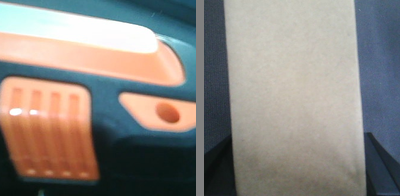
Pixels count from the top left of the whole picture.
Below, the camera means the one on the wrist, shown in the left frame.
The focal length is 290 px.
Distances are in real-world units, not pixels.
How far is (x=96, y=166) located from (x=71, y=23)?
40 mm

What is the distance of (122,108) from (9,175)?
2.9 cm

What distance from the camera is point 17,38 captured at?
0.231 feet

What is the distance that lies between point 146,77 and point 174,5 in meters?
0.633

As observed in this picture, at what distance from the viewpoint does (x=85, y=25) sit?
0.082 metres

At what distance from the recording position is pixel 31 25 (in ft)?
0.252

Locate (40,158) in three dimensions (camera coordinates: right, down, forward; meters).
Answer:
(-0.012, 0.013, 0.065)

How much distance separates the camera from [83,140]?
0.061 metres

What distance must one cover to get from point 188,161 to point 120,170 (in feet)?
0.047

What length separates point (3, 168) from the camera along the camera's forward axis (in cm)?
6.6

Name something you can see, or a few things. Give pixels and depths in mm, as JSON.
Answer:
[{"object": "scanner gun", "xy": [65, 106], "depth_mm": 61}]

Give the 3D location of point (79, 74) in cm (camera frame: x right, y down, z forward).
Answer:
(-0.4, -0.5, 6.5)

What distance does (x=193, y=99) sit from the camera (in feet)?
0.214

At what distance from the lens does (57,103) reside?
0.201 feet

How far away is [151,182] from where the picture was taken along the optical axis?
6.6 cm
